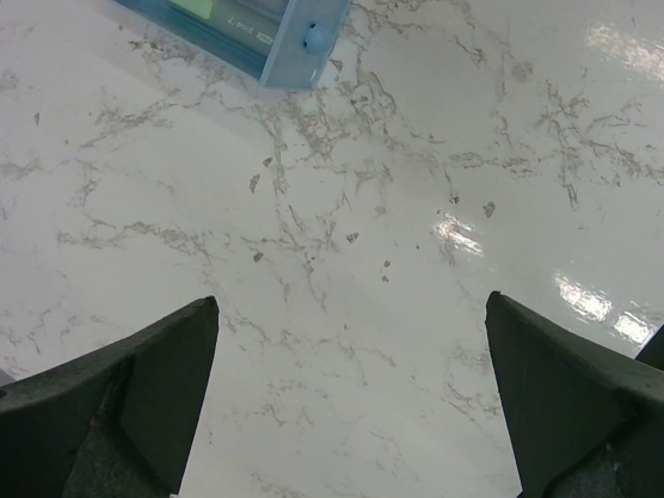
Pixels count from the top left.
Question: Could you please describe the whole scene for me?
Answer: The camera looks down on a shiny white surface with grey-brown, marble-like veining and a few bright reflections. Part of a translucent blue container with something inside shows at the top edge, and two dark gripper fingers reach in from the bottom corners. The middle of the surface is clear.

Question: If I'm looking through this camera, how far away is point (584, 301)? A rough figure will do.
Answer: 32 cm

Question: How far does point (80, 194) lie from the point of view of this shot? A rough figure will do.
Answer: 45 cm

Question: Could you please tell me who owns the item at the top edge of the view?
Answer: I'm sorry, but the photo can't tell me who owns it.

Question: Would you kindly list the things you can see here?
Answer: I can see a marble-patterned surface, part of a translucent blue container with something inside, and two dark gripper fingers.

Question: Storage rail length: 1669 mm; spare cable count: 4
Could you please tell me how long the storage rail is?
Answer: The storage rail is 1669 mm long.

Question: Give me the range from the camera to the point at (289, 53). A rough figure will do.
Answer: 29 cm

